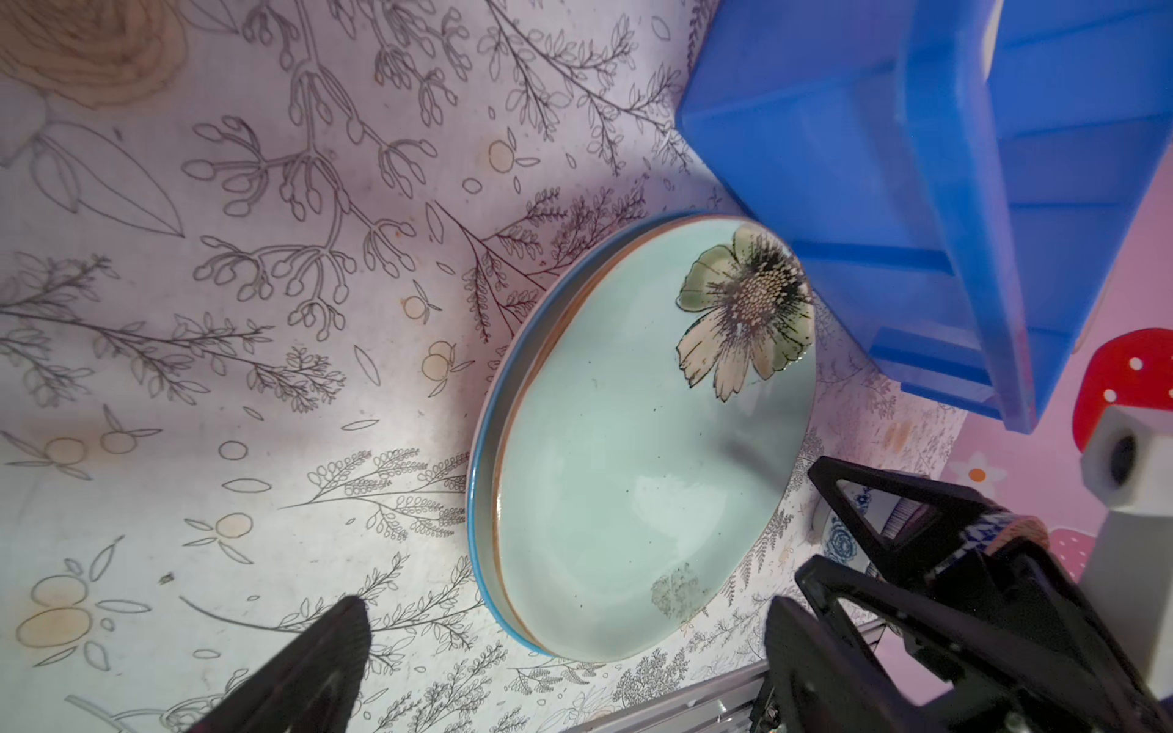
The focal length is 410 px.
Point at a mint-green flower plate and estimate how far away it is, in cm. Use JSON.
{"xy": [645, 416], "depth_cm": 18.5}
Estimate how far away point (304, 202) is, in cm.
11.2
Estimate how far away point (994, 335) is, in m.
0.184
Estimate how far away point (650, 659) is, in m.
0.282
